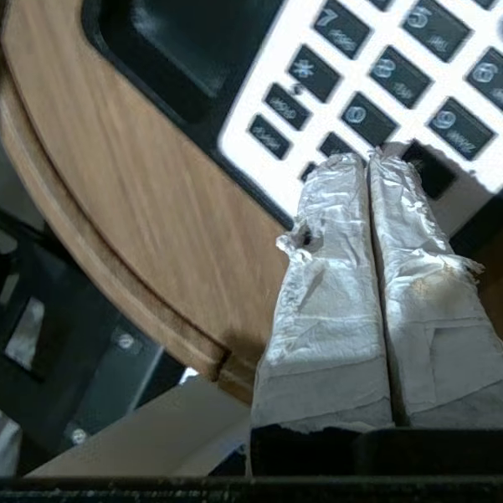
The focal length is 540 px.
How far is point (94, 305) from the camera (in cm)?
43.3
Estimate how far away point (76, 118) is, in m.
0.24
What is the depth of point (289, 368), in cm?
7.4
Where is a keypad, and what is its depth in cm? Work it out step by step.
Pixel: (436, 28)
Edges: (412, 8), (459, 47)
Size in pixels = √((459 − 412)² + (47 − 8)²) = 61 px
Actual size ≈ 1.4 cm
Distance from the camera = focal length × actual size / size in pixels = 540 × 1.4 / 61 = 12.4 cm
